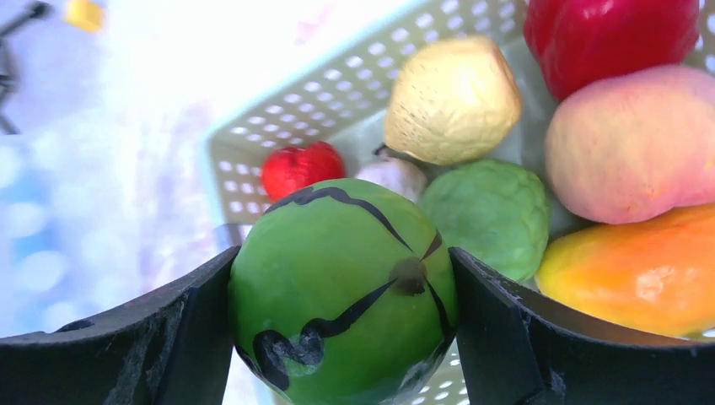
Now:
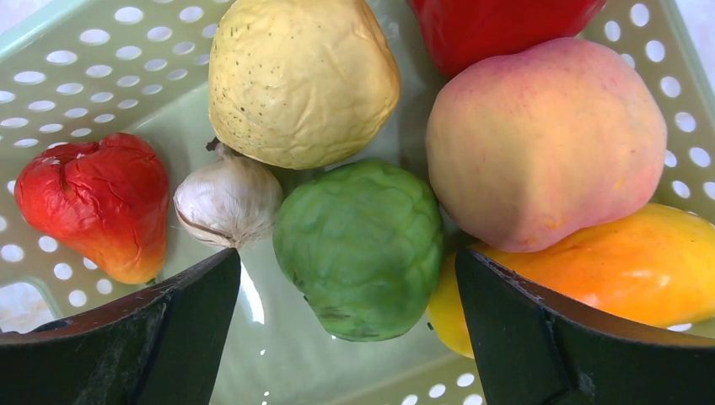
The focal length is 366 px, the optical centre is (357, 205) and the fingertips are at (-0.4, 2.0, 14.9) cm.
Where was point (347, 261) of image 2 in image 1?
[469, 216]
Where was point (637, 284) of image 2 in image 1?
out of view
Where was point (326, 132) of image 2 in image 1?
[465, 132]
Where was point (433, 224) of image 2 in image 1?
[536, 194]
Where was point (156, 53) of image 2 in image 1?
[357, 87]
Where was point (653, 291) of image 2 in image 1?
out of view
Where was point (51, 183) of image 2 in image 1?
[286, 163]
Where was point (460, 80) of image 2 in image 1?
[575, 95]
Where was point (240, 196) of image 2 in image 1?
[401, 178]
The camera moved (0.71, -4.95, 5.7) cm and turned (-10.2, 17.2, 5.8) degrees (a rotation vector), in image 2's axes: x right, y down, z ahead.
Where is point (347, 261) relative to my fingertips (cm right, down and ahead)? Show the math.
In image 1: (469, 216)
Lens distortion: small
Without the rotation = (469, 216) rotated by (10.2, -17.2, -5.8) degrees = (354, 145)
Shift in y = 145 − 261 = -116 px
Pixels from centre = 145 − 205 = -60 px
Depth = (focal length × move down − pixels from centre × move ahead) / shift = (366 × (-4.95) − (-60) × 5.7) / (-116) = (-1811.7 − (-342)) / (-116) = -1469.7 / (-116) = 12.7 cm
Right of the camera = (x − centre x) × depth / focal length = (347 − 357) × 12.7 / 366 = -0.3 cm
Down from the camera = (y − centre y) × depth / focal length = (261 − 205) × 12.7 / 366 = 1.9 cm
From the fingertips = (right, down, depth) − fingertips = (-0.3, 1.9, 12.7) − (-0.4, 2.0, 14.9) = (0.1, -0.1, -2.2) cm
Between the fingers? maybe
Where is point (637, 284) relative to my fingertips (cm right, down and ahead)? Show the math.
In image 1: out of view, so can't triangulate
Estimated depth ≈ 13.0 cm
Right of the camera ≈ 10.1 cm
Down from the camera ≈ 2.9 cm
From the fingertips = (right, down, depth) − fingertips = (10.1, 2.9, 13.0) − (-0.4, 2.0, 14.9) = (10.5, 0.9, -1.9) cm
Between the fingers? no
